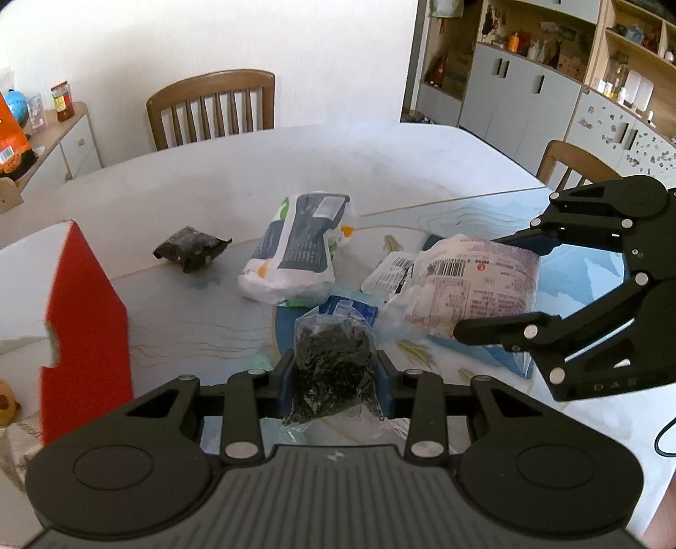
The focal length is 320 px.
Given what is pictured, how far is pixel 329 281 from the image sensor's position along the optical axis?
23.7 centimetres

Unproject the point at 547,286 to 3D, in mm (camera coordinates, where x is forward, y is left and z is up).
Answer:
(310, -249, -6)

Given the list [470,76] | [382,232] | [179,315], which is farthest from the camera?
[470,76]

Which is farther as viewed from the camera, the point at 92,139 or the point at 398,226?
the point at 92,139

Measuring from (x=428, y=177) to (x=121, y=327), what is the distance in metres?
0.439

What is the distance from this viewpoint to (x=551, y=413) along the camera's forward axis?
0.208 ft

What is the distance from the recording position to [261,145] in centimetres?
47.9

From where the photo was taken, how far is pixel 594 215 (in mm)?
133

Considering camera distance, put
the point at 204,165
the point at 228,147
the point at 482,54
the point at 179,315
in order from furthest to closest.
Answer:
the point at 482,54, the point at 228,147, the point at 204,165, the point at 179,315

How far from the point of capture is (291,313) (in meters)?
0.264

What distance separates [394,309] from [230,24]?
1108 mm

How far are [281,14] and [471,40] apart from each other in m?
2.019

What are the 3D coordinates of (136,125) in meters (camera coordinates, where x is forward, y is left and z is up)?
(0.869, 0.708, 0.558)

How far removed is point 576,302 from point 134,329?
18.42 inches

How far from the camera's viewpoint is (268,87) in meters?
0.925

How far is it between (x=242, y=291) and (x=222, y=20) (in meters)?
1.032

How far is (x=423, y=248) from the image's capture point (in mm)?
335

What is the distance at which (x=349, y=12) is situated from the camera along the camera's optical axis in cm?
85.5

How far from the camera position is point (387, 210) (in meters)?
0.376

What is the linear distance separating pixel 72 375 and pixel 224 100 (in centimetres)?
110.0

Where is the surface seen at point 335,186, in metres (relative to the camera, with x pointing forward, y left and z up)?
(0.405, -0.001, 0.125)
